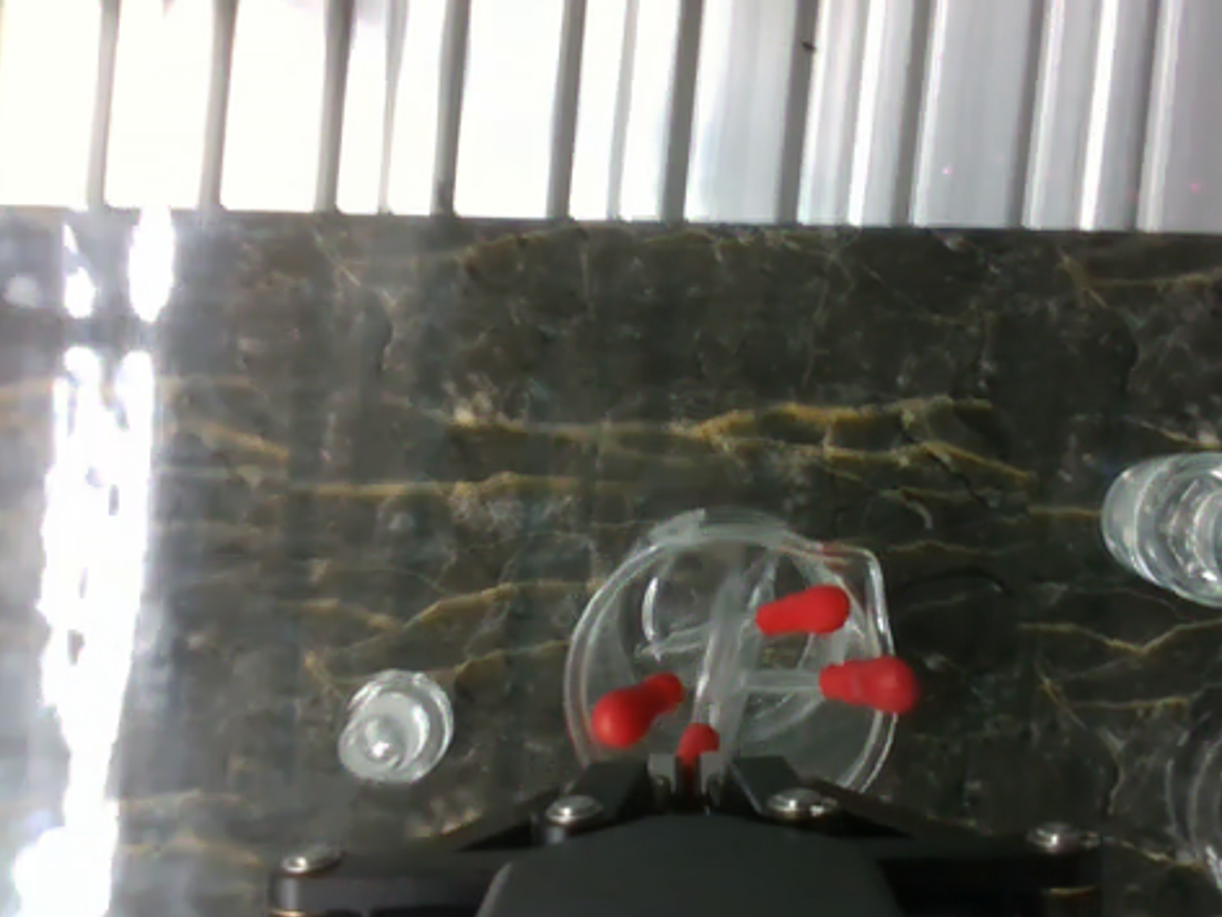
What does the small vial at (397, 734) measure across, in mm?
36 mm
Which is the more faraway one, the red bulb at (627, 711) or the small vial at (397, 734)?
The small vial
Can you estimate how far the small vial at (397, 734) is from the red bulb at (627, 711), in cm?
13.7 cm
